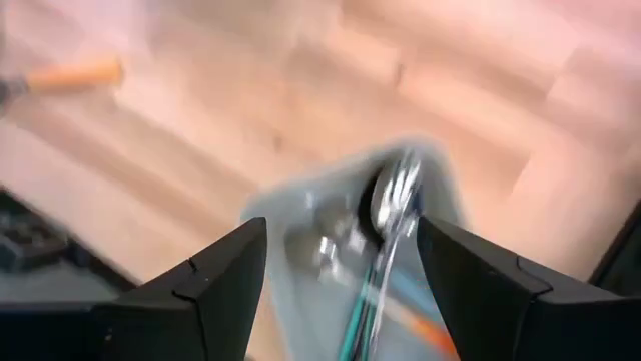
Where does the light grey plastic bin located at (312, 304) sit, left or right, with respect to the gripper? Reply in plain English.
To bring the tool in line with the light grey plastic bin located at (312, 304), nudge it left.

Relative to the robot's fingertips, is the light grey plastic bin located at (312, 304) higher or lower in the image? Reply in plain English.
The light grey plastic bin located at (312, 304) is lower in the image.

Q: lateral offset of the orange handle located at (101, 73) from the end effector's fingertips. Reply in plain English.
Compared with the fingertips, the orange handle located at (101, 73) sits off to the side by 22.5 cm left.

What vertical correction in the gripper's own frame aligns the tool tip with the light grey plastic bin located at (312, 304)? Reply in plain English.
In the gripper's frame, the vertical correction needed to align with the light grey plastic bin located at (312, 304) is 14.7 cm down.

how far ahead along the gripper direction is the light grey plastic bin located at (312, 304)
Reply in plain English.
In the pointing direction, the distance still to close between the jaws and the light grey plastic bin located at (312, 304) is 13.1 cm.

